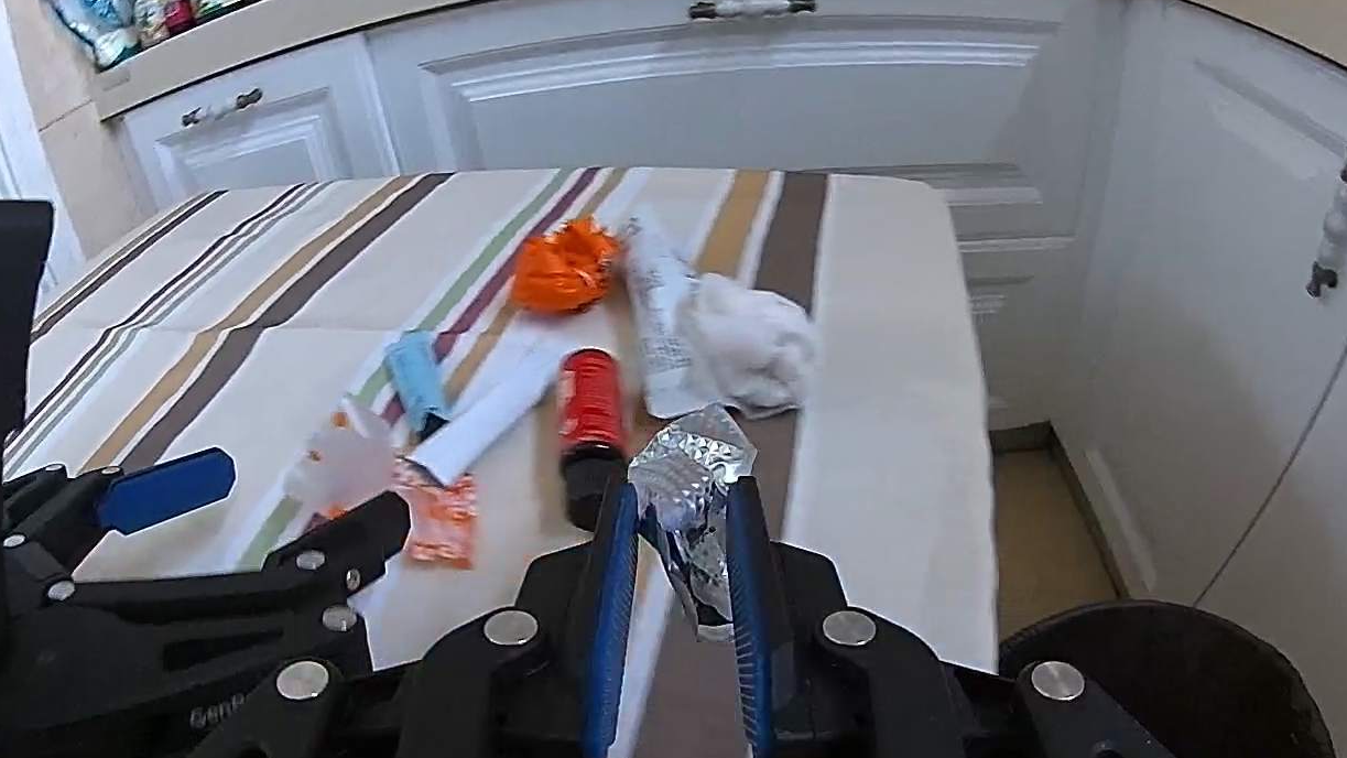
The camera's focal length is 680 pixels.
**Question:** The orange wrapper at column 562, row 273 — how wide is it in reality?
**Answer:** Something like 4.3 cm.

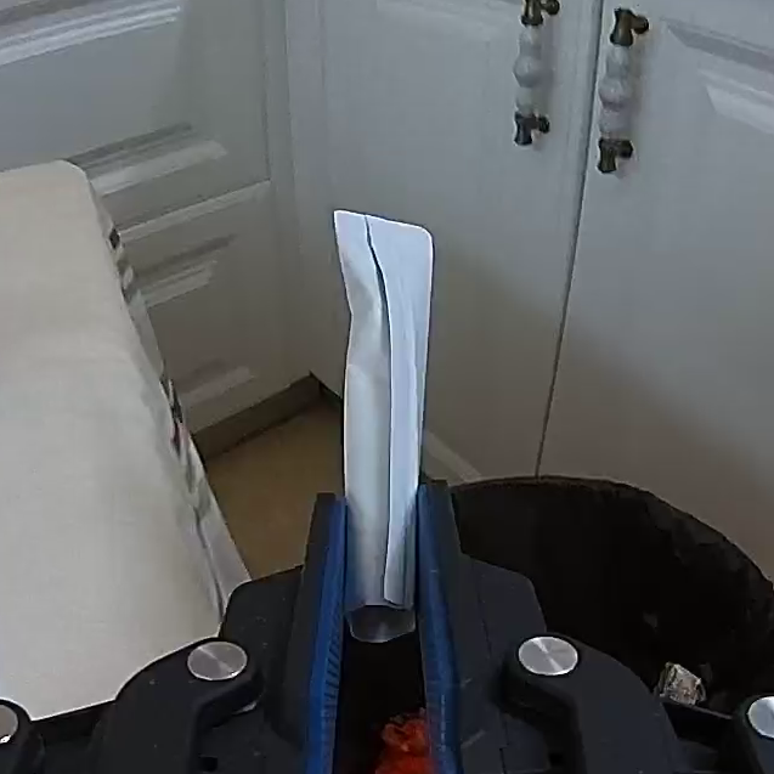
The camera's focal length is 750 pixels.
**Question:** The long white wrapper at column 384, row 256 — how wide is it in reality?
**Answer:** Something like 1.3 cm.

